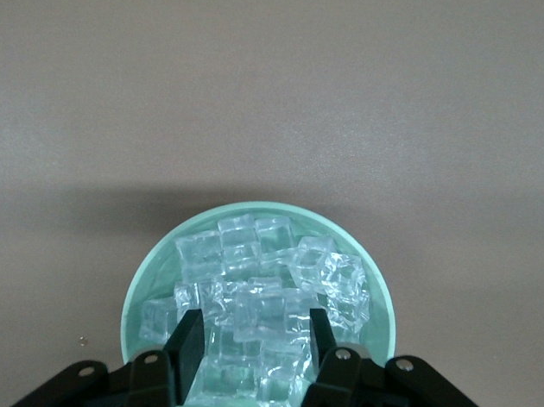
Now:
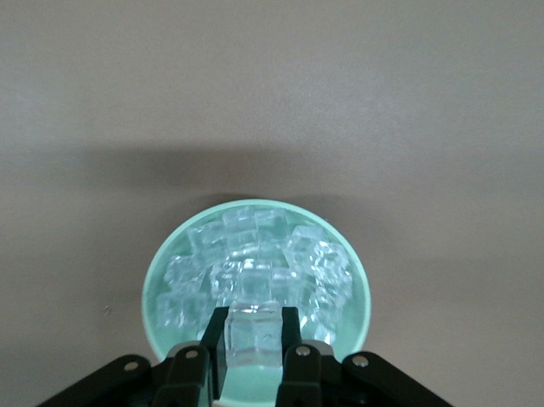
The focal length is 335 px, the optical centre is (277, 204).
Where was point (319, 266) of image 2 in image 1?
[332, 281]
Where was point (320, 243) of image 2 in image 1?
[332, 255]
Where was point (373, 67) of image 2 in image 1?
[386, 66]
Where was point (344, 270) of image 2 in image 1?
[361, 288]
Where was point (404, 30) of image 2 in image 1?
[418, 27]
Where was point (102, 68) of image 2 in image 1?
[93, 67]
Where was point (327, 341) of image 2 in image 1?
hidden
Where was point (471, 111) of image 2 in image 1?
[495, 112]
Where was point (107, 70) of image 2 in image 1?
[99, 69]
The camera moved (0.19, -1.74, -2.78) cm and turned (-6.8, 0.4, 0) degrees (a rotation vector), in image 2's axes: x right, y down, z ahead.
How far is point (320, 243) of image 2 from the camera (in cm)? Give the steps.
Match in image 1: (332, 255)
Lens distortion: small
Corrected for the turn = (332, 255) rotated by (6.8, -0.4, 0) degrees = (329, 215)
Disparity in y = 215 - 243 = -28 px
Pixels from centre = 215 - 204 = 11 px
Depth = (focal length · move down - pixels from centre · move ahead) / disparity = (335 · (-1.74) - 11 · (-2.78)) / (-28) = (-582.9 - (-30.58)) / (-28) = -552.32 / (-28) = 19.7 cm
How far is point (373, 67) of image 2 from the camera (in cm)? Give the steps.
Match in image 1: (386, 66)
Lens distortion: small
Corrected for the turn = (386, 66) rotated by (6.8, -0.4, 0) degrees = (390, 17)
Disparity in y = 17 - 67 = -50 px
Pixels from centre = 17 - 204 = -187 px
Depth = (focal length · move down - pixels from centre · move ahead) / disparity = (335 · (-1.74) - (-187) · (-2.78)) / (-50) = (-582.9 - 519.86) / (-50) = -1102.76 / (-50) = 22.1 cm
